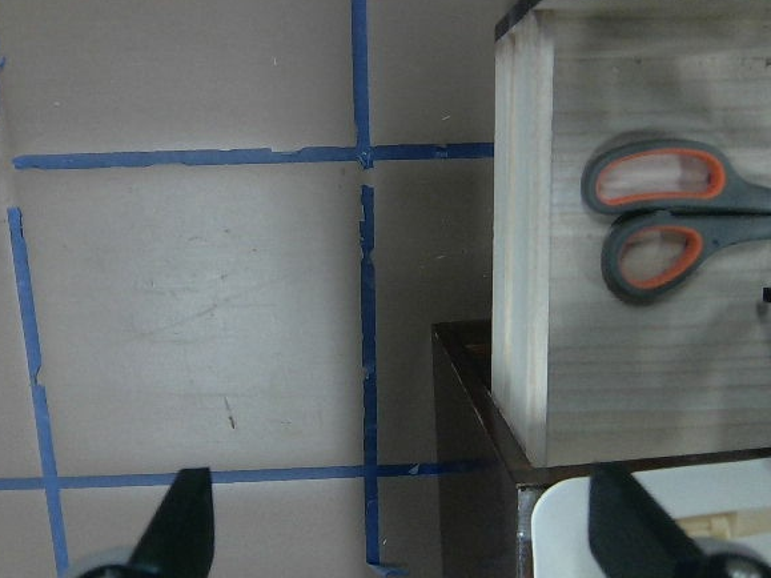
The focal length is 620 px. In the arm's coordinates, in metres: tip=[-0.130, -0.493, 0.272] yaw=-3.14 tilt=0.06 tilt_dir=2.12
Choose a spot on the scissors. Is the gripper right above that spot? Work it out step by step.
Scissors: at (695, 215)
Where the gripper would land: (355, 275)
Offset right in the picture ~ 0.168 m
Offset up in the picture ~ 0.051 m
Picture right, in the arm's axes = (cos(yaw), sin(yaw)) = (cos(-3.14), sin(-3.14)) = (-1.000, -0.002)
Picture up, in the arm's axes = (-sin(yaw), cos(yaw)) = (0.002, -1.000)
Move = offset right * picture right + offset up * picture up = 0.168 * (-1.000, -0.002) + 0.051 * (0.002, -1.000) = (-0.168, -0.051) m
Goal = tip + move = (-0.130, -0.493) + (-0.168, -0.051) = (-0.298, -0.544) m
Length of the move = sqrt((-0.168)**2 + (-0.051)**2) = 0.176 m
Lined up (within 0.02 m)? 0.176 >= 0.02, so no
